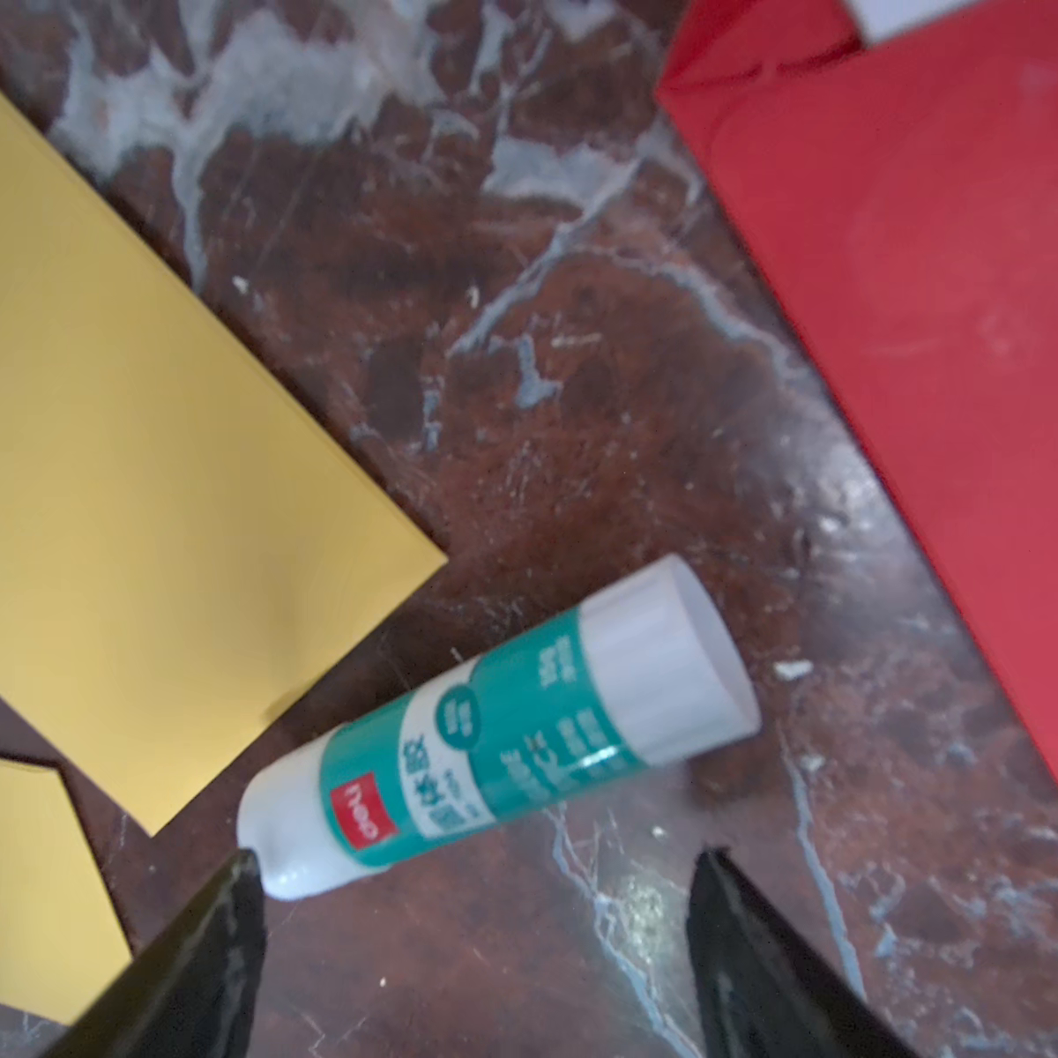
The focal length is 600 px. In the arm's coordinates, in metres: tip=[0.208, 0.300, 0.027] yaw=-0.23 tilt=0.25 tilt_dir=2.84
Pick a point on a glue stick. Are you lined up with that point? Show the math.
Glue stick: pixel (495, 728)
Spot straight below the gripper: (503, 773)
Gap right in the picture ≈ 0.003 m
Gap up in the picture ≈ 0.028 m
Picture right, in the arm's axes = (cos(yaw), sin(yaw)) = (cos(-0.23), sin(-0.23)) = (0.974, -0.228)
Picture up, in the arm's axes = (-sin(yaw), cos(yaw)) = (0.228, 0.974)
Move = gap right × picture right + gap up × picture up = 0.003 × (0.974, -0.228) + 0.028 × (0.228, 0.974) = (0.009, 0.027) m
New position = tip + move = (0.208, 0.300) + (0.009, 0.027) = (0.217, 0.327) m
Length of the move = √(0.009² + 0.027²) = 0.028 m
Lined up (within 0.02 m)? 0.028 ≥ 0.02, so no
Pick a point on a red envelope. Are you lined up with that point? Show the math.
Red envelope: pixel (1021, 367)
Spot straight below the gripper: (503, 773)
Gap right in the picture ≈ 0.059 m
Gap up in the picture ≈ 0.073 m
Picture right, in the arm's axes = (cos(yaw), sin(yaw)) = (cos(-0.23), sin(-0.23)) = (0.974, -0.228)
Picture up, in the arm's axes = (-sin(yaw), cos(yaw)) = (0.228, 0.974)
Move = gap right × picture right + gap up × picture up = 0.059 × (0.974, -0.228) + 0.073 × (0.228, 0.974) = (0.074, 0.058) m
New position = tip + move = (0.208, 0.300) + (0.074, 0.058) = (0.282, 0.358) m
Length of the move = √(0.074² + 0.058²) = 0.094 m
Lined up (within 0.02 m)? 0.094 ≥ 0.02, so no
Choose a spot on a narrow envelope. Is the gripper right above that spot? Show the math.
Narrow envelope: pixel (60, 439)
Spot straight below the gripper: (503, 773)
Gap right in the picture ≈ -0.081 m
Gap up in the picture ≈ 0.054 m
Picture right, in the arm's axes = (cos(yaw), sin(yaw)) = (cos(-0.23), sin(-0.23)) = (0.974, -0.228)
Picture up, in the arm's axes = (-sin(yaw), cos(yaw)) = (0.228, 0.974)
Move = gap right × picture right + gap up × picture up = -0.081 × (0.974, -0.228) + 0.054 × (0.228, 0.974) = (-0.067, 0.071) m
New position = tip + move = (0.208, 0.300) + (-0.067, 0.071) = (0.141, 0.371) m
Length of the move = √((-0.067)² + 0.071²) = 0.098 m
Lined up (within 0.02 m)? 0.098 ≥ 0.02, so no
